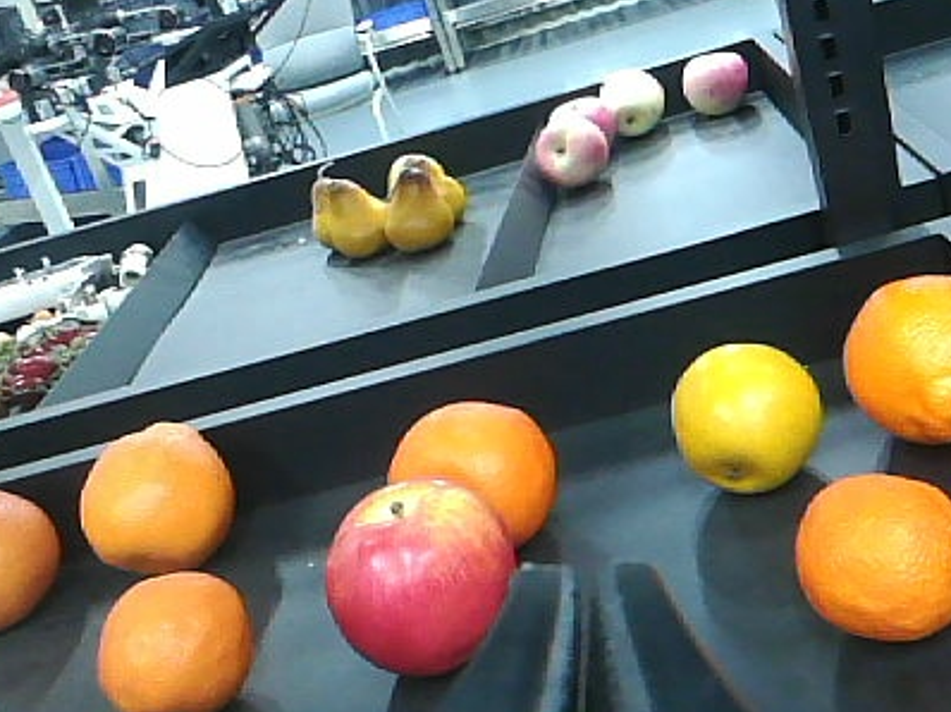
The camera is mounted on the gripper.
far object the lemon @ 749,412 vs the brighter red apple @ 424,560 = the lemon
